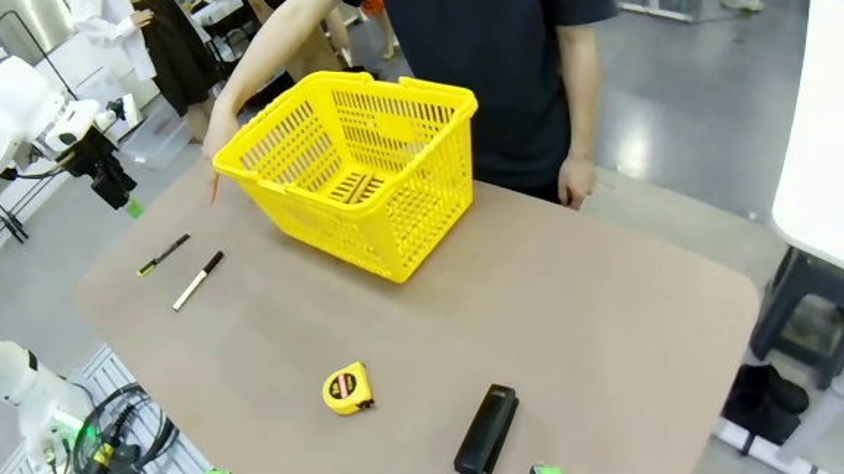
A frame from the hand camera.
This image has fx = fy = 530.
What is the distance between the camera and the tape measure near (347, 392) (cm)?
65.9
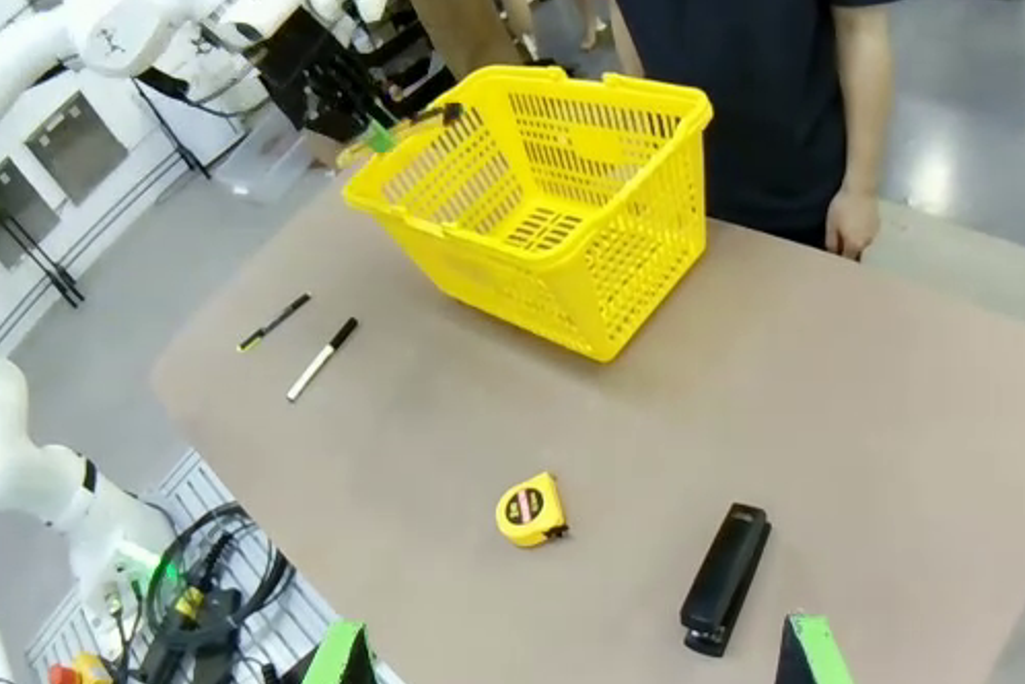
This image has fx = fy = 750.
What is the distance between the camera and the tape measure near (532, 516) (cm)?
65.9
